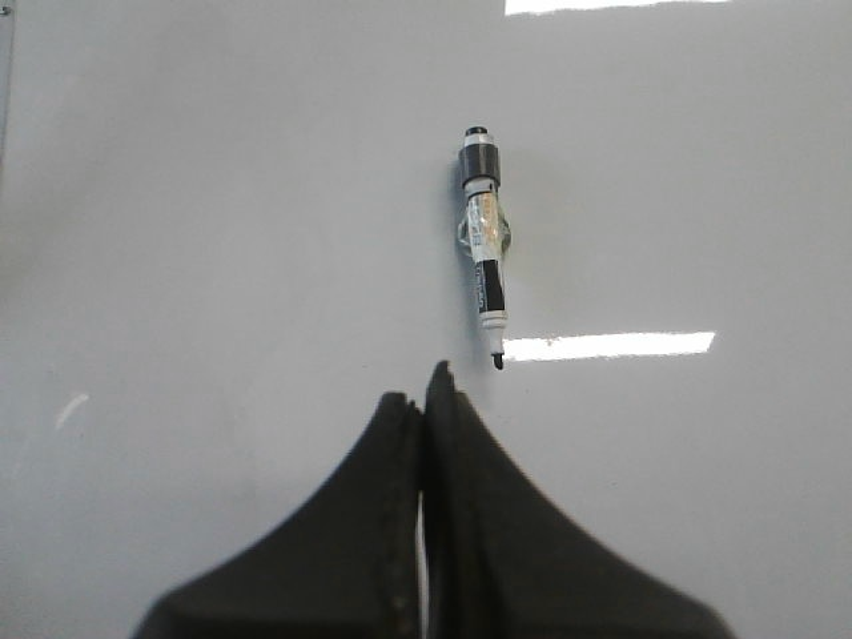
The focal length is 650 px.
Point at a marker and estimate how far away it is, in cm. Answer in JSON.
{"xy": [483, 229], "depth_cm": 35.4}
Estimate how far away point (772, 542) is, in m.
0.343
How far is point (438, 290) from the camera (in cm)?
37.7
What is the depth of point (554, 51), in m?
0.401
